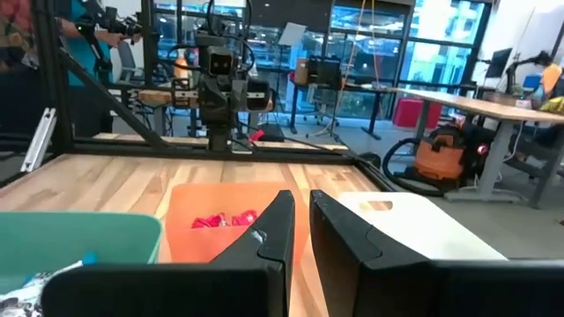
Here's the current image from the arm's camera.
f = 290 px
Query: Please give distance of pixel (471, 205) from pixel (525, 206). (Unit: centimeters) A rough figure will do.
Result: about 56 cm
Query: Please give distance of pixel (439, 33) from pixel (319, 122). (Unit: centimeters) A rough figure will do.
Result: about 243 cm
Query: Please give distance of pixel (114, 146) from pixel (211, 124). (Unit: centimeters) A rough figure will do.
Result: about 25 cm
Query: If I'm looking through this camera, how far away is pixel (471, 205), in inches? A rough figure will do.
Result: about 101 in
